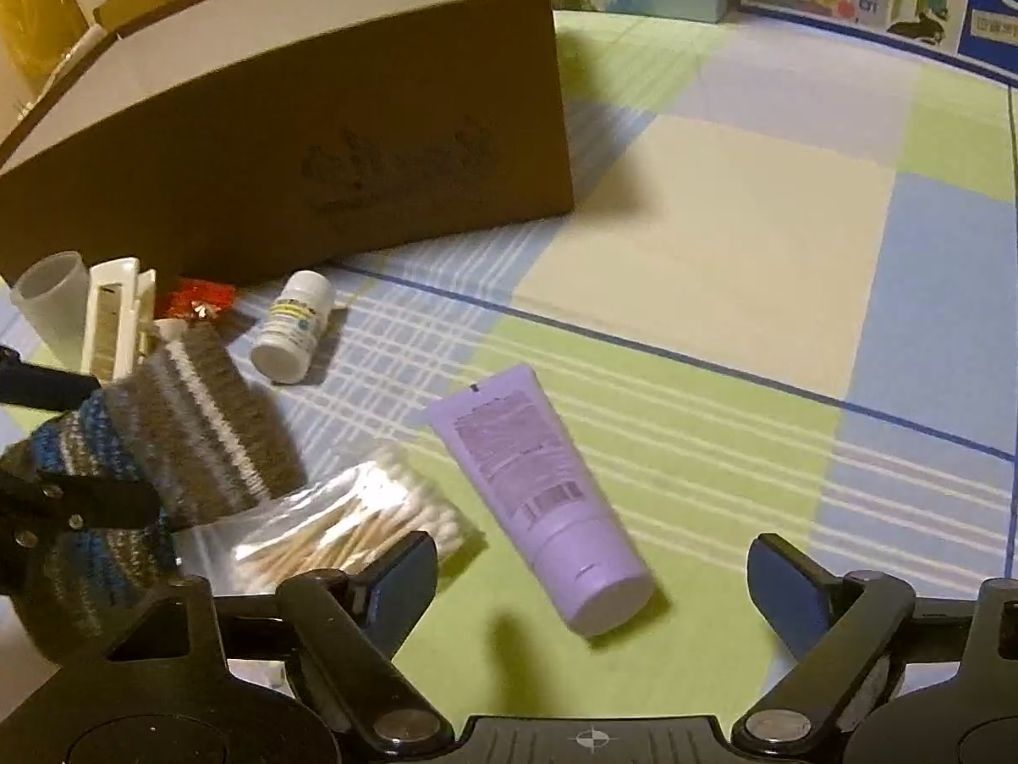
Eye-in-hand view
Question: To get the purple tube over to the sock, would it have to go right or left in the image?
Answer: left

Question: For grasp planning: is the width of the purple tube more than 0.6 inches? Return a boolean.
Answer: True

